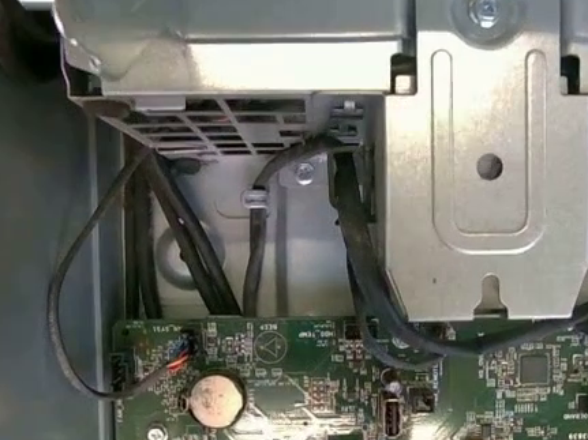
Q1. What depth would a depth sensor at the camera report for the coin battery at 213,402?
A) 4.1 inches
B) 7.8 inches
A1. B

Q2. If I drew a straight line from the metal drive cage at 489,166 to the spot at pixel 40,338, how long would it be?
A) 5.2 inches
B) 8.4 inches
A2. A

Q3. Give me the depth of the metal drive cage at 489,166.
A) 4.9 inches
B) 26.9 inches
C) 8.6 inches
D) 15.2 inches
A3. A

Q4. What distance separates the coin battery at 213,402 from the spot at pixel 109,190?
A) 3.3 inches
B) 1.5 inches
A4. A

Q5. Distance of the spot at pixel 486,230 from the lens?
A) 9.8 inches
B) 4.8 inches
A5. B

